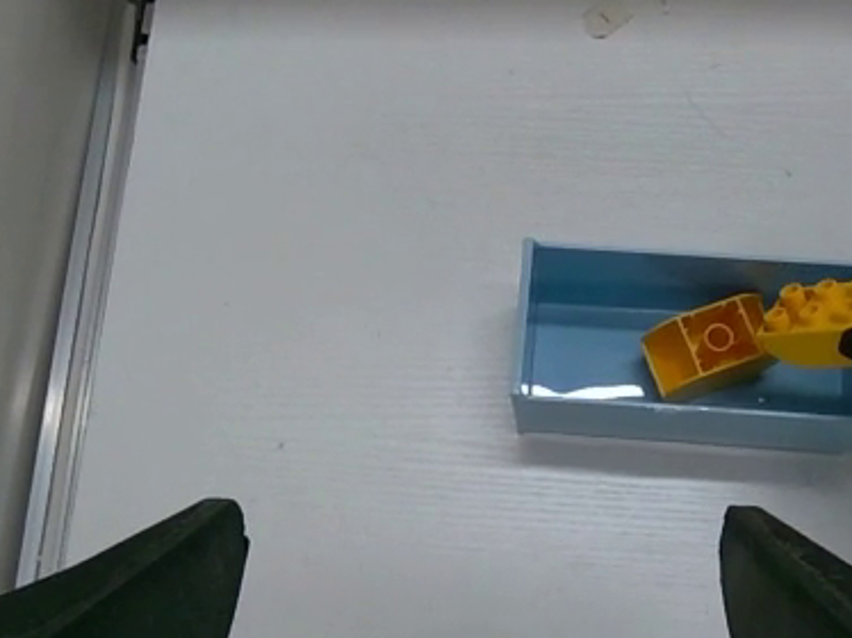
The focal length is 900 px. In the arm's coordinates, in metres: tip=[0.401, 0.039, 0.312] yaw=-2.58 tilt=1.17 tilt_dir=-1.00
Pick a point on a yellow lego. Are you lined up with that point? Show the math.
Yellow lego: pixel (732, 333)
Going straight down, the gripper lands at: (507, 627)
Gap right in the image: about 0.107 m
Gap up in the image: about 0.134 m
Image right, in the arm's axes = (cos(yaw), sin(yaw)) = (cos(-2.58), sin(-2.58)) = (-0.846, -0.533)
Image up, in the arm's axes = (-sin(yaw), cos(yaw)) = (0.533, -0.846)
Move = gap right * image right + gap up * image up = 0.107 * (-0.846, -0.533) + 0.134 * (0.533, -0.846) = (-0.019, -0.170) m
Goal = tip + move = (0.401, 0.039) + (-0.019, -0.170) = (0.382, -0.131) m
Length of the move = sqrt((-0.019)^2 + (-0.170)^2) = 0.171 m
Lined up (within 0.02 m)? 0.171 >= 0.02, so no
